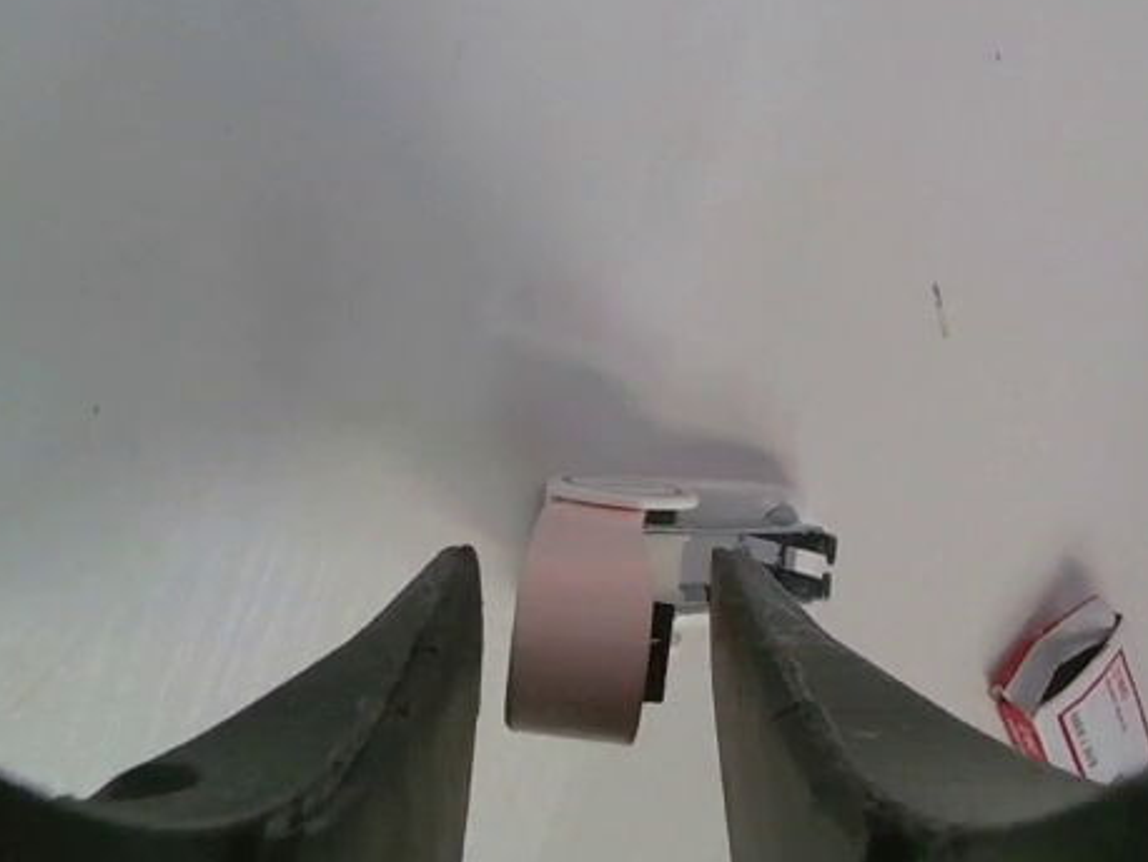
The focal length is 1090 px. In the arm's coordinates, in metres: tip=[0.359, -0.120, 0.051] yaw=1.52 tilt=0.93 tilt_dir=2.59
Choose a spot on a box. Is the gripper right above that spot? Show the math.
Box: at (1064, 677)
Going straight down, the gripper lands at: (595, 575)
Offset right in the image ~ 0.155 m
Offset up in the image ~ -0.050 m
Image right, in the arm's axes = (cos(yaw), sin(yaw)) = (cos(1.52), sin(1.52)) = (0.051, 0.999)
Image up, in the arm's axes = (-sin(yaw), cos(yaw)) = (-0.999, 0.051)
Move = offset right * image right + offset up * image up = 0.155 * (0.051, 0.999) + (-0.050) * (-0.999, 0.051) = (0.058, 0.152) m
New position = tip + move = (0.359, -0.120) + (0.058, 0.152) = (0.417, 0.032) m
Distance to move = sqrt(0.058**2 + 0.152**2) = 0.163 m
Lined up (within 0.02 m)? 0.163 >= 0.02, so no
